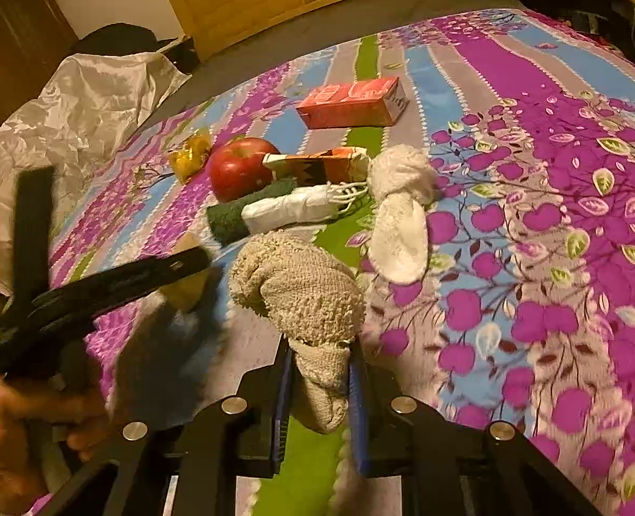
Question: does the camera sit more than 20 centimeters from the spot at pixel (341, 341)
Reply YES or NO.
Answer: NO

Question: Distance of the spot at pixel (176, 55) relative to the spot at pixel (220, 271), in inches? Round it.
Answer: 67

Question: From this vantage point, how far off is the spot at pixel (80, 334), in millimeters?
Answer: 129

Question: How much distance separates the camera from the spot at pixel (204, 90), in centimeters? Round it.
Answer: 94

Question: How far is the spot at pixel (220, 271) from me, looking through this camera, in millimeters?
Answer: 264

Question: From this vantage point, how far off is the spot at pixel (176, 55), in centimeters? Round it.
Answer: 139

